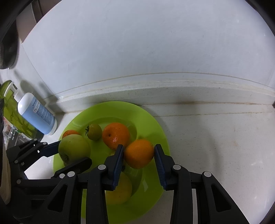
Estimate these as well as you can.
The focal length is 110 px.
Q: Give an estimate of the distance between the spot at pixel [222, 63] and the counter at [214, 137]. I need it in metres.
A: 0.134 meters.
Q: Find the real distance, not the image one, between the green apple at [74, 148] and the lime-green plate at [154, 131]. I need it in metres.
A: 0.118 meters.
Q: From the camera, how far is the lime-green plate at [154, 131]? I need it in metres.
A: 0.158 meters.
